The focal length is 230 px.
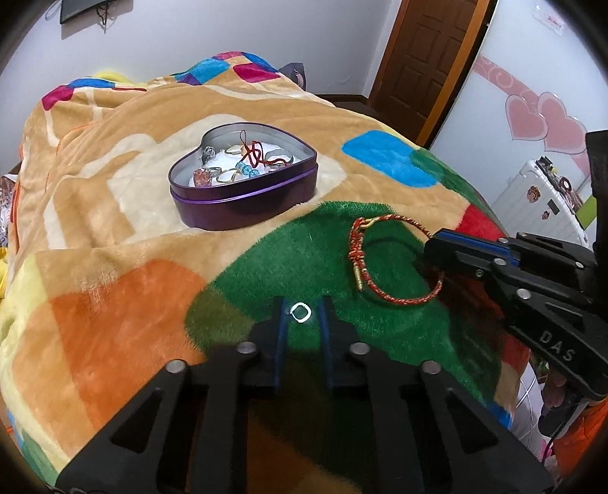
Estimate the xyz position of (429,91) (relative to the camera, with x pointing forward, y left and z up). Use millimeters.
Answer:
(1291, -939, 1157)

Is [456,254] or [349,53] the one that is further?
[349,53]

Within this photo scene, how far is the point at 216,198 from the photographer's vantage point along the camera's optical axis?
4.94 inches

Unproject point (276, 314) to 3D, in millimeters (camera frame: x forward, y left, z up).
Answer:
(100, 12, -30)

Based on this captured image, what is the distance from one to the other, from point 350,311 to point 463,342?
8.0 cm

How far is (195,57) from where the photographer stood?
0.892 m

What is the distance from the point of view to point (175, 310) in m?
0.105

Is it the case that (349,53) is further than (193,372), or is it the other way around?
(349,53)

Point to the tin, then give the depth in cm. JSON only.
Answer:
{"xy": [243, 205], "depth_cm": 13.5}

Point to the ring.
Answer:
[300,312]

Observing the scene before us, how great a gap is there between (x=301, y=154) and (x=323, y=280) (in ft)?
0.293

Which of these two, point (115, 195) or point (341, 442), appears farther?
point (115, 195)

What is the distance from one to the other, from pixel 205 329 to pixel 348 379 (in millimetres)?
71

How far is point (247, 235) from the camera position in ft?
0.473

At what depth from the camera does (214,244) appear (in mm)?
136

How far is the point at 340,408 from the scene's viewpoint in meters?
0.088

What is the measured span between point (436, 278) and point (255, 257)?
118mm

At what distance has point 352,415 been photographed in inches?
3.37

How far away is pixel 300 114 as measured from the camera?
25.2 cm
